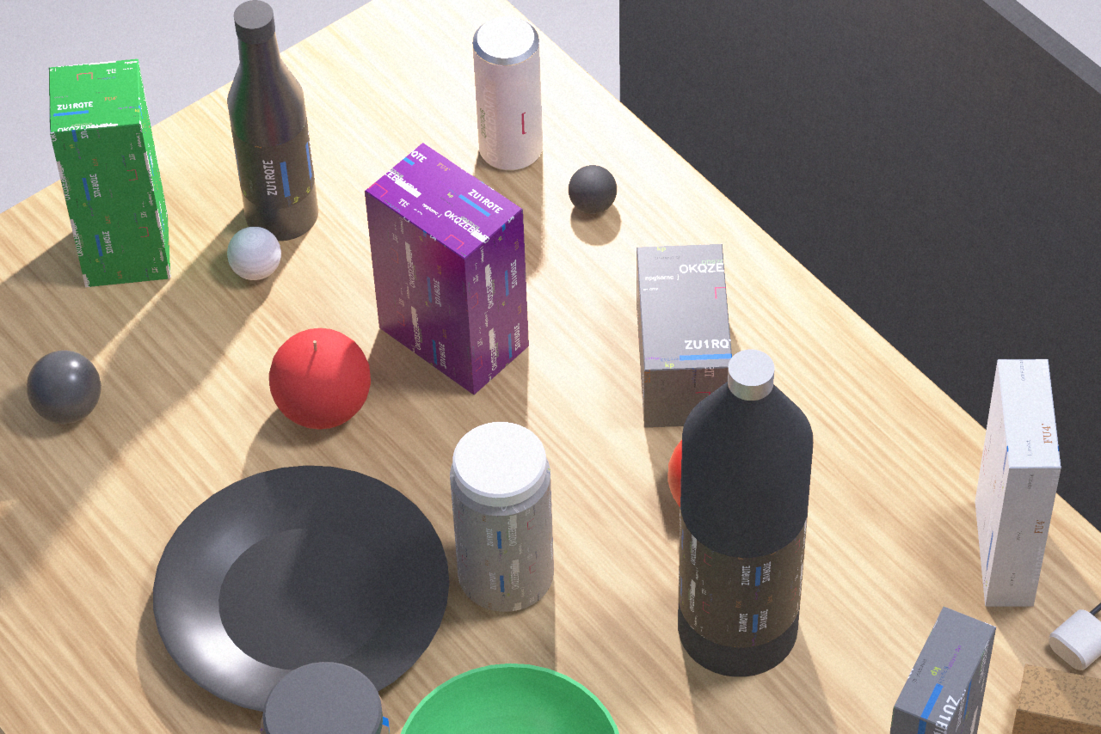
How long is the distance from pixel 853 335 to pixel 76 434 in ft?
2.000

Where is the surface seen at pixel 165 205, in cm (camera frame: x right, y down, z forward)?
(-31.2, -13.1, 241.8)

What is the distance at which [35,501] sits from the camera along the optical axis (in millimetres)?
2263

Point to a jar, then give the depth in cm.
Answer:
[502,516], 209.0 cm

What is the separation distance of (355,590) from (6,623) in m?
0.258

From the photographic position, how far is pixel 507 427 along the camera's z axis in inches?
83.07

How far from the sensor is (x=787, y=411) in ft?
6.453

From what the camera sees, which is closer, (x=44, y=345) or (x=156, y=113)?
(x=44, y=345)

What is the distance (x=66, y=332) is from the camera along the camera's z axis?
236.2 centimetres

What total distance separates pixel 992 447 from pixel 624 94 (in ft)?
2.944

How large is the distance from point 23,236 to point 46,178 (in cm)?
95.3

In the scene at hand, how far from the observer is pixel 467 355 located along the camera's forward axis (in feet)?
7.476

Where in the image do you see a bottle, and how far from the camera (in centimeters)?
(270,131), 231.0 centimeters

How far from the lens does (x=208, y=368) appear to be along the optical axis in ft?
7.668

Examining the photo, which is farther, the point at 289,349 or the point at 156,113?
the point at 156,113

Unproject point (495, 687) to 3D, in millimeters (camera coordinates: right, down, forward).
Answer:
(-39, 227, 2109)

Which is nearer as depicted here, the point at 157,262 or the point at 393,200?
the point at 393,200

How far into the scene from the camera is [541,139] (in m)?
2.449

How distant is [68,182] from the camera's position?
90.07 inches
